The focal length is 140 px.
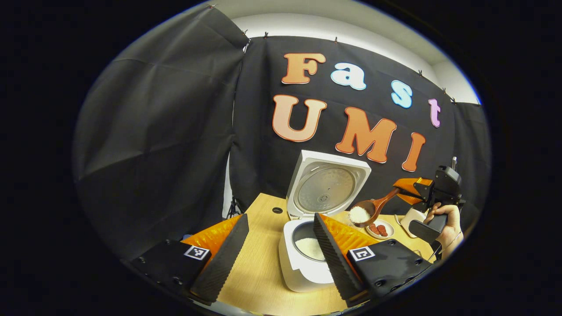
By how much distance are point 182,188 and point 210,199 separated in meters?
0.32

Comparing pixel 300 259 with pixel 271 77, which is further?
pixel 271 77

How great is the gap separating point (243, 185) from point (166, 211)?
64.0cm

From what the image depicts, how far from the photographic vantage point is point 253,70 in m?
0.78

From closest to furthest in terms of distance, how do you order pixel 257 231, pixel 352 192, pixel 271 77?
pixel 352 192, pixel 257 231, pixel 271 77

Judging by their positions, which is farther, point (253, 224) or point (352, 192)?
point (253, 224)

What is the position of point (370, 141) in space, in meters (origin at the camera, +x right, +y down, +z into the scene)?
(0.538, -0.125, 0.704)

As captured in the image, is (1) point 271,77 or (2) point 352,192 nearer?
(2) point 352,192

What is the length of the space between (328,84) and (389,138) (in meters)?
0.53

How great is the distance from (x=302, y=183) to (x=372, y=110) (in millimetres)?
708

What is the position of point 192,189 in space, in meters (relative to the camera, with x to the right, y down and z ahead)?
(-0.488, 0.192, 0.661)

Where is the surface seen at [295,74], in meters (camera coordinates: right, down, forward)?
(0.095, -0.609, 0.735)

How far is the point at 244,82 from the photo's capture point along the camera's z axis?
0.81 meters

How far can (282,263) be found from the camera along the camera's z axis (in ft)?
0.97

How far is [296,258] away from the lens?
0.25 meters

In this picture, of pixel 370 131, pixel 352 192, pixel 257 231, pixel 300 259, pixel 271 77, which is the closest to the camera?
pixel 300 259

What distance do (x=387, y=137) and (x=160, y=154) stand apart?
3.880 feet

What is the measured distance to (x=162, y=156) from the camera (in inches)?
16.99

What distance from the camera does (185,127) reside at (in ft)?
1.73

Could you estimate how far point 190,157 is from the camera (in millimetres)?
613

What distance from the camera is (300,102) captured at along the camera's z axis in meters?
0.77

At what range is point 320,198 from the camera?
0.40 meters

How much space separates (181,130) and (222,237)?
2.031 feet
